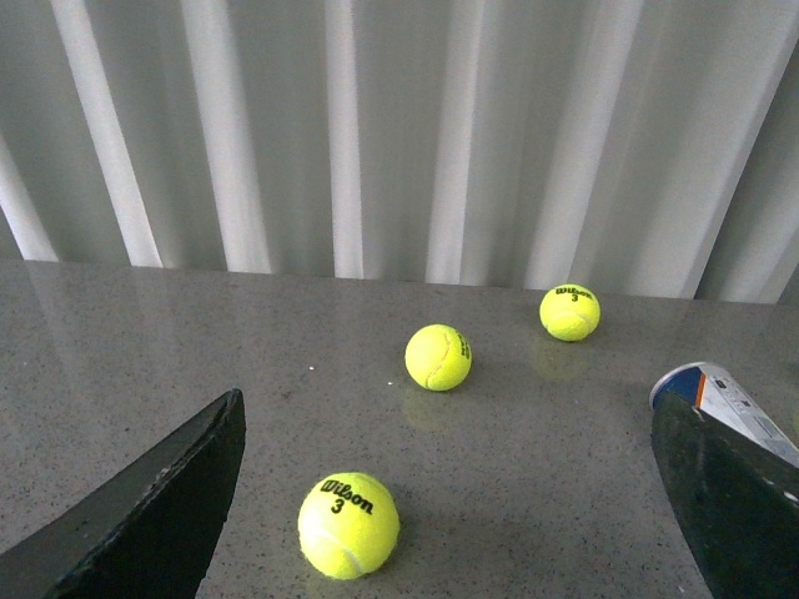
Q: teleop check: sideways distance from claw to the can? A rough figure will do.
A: Right 0.22 metres
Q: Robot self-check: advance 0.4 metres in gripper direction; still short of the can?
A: Nope
